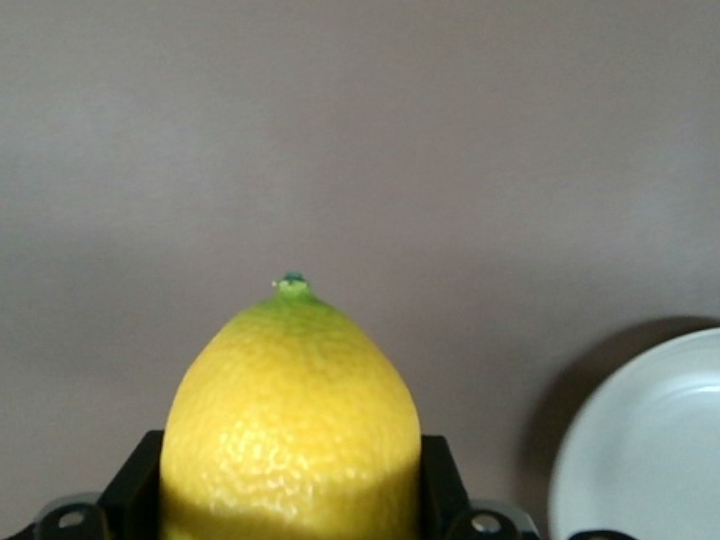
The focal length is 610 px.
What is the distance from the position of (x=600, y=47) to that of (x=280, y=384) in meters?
0.304

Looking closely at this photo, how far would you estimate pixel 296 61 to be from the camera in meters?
0.341

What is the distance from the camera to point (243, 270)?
1.153ft

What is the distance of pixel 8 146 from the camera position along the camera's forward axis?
34.3cm

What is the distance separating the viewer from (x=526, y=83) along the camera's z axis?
34.4 centimetres

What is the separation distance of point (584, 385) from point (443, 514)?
0.261 metres

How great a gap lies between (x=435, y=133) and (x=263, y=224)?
11.1cm

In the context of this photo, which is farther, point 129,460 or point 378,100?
point 378,100

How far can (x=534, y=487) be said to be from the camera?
0.364 meters

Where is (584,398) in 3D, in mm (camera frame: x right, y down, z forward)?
(130, 74, 359)

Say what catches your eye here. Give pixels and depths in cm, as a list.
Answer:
- lemon (293,464): 11.8 cm

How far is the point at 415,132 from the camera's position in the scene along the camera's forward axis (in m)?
0.345

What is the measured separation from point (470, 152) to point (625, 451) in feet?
0.627

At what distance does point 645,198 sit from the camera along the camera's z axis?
35.0 centimetres

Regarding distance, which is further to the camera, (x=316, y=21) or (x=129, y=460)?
(x=316, y=21)

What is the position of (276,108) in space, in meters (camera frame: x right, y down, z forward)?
(-0.048, -0.092, 0.343)

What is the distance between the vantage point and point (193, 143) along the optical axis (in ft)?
1.130
